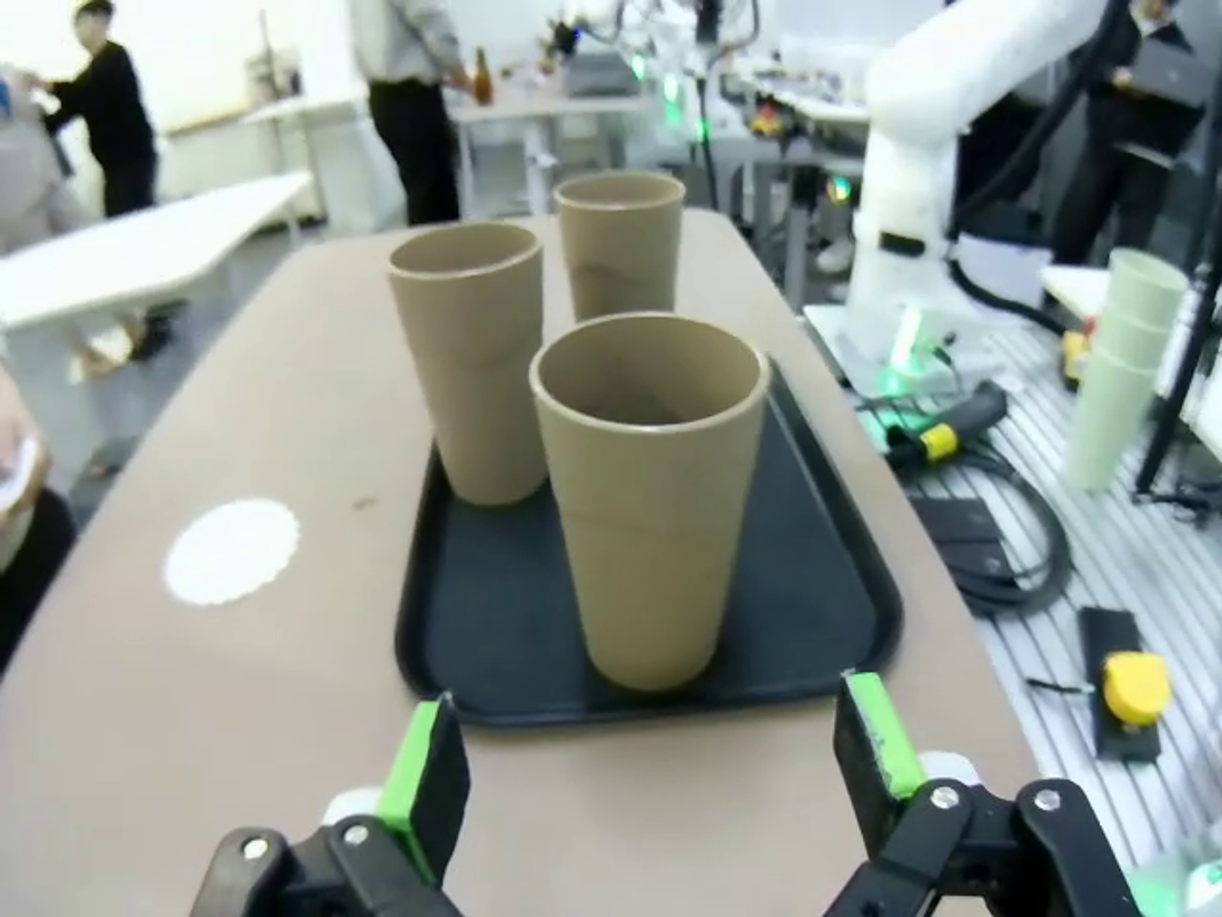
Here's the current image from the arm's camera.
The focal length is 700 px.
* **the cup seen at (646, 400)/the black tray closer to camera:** The cup.
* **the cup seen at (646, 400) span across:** 7.3 centimeters.
